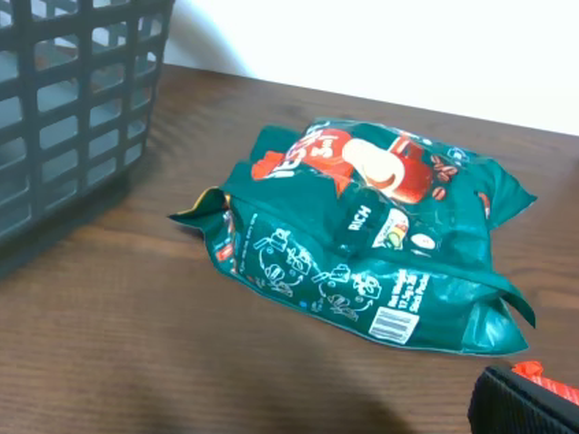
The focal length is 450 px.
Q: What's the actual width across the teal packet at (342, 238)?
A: About 228 mm.
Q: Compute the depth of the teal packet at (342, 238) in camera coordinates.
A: Estimated at 277 mm.
